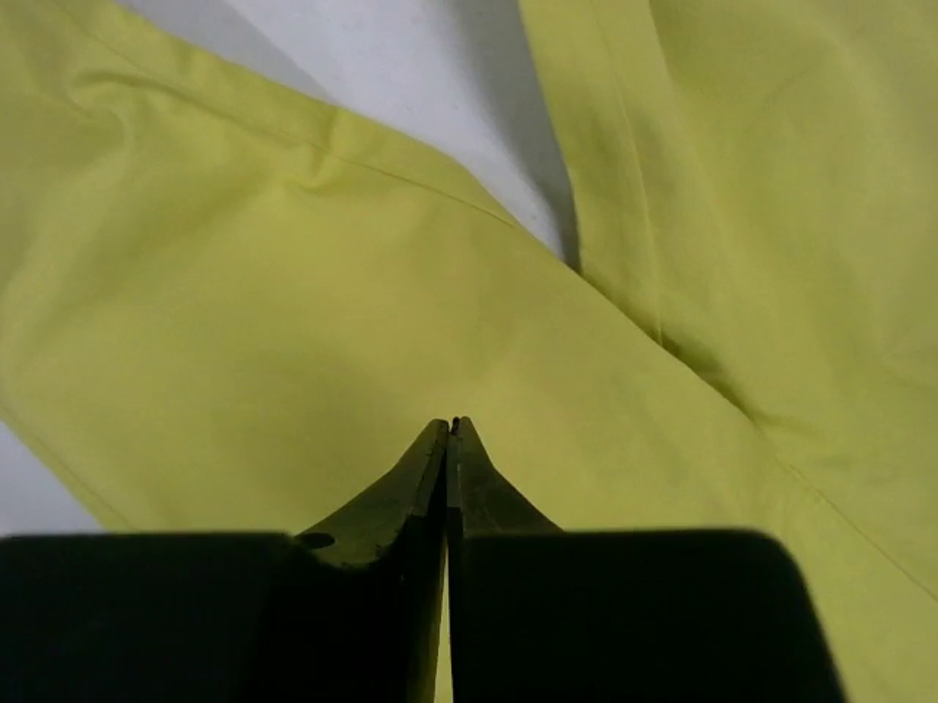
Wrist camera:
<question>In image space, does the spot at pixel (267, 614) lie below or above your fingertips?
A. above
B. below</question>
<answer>B</answer>
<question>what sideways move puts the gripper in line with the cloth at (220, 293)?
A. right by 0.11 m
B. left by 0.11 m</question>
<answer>B</answer>
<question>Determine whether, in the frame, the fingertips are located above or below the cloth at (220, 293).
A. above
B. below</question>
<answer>B</answer>
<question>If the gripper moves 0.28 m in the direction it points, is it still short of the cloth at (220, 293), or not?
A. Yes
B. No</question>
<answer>B</answer>
